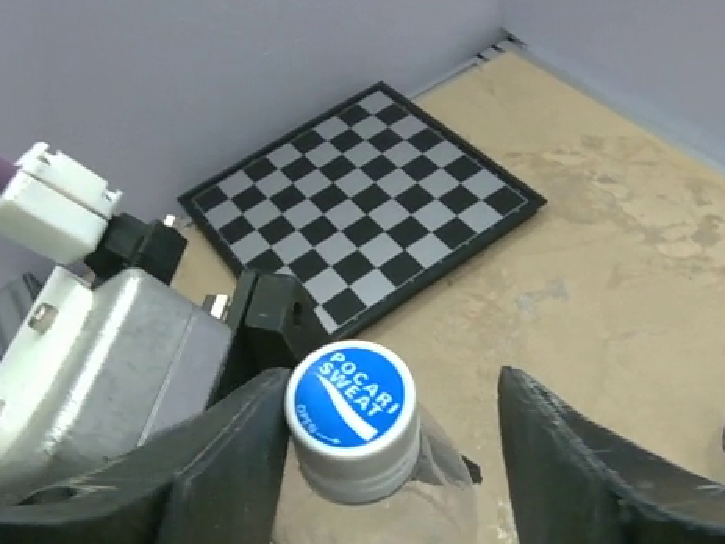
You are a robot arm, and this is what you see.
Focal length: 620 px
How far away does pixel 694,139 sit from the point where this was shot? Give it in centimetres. About 70.8 cm
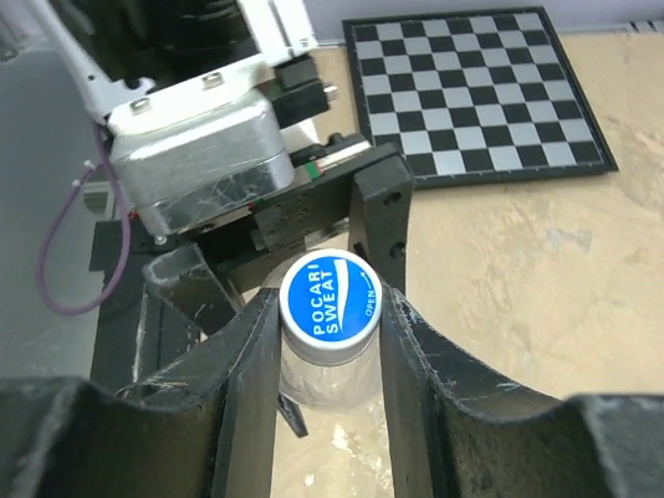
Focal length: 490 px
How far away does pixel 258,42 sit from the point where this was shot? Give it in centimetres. About 12.3 cm
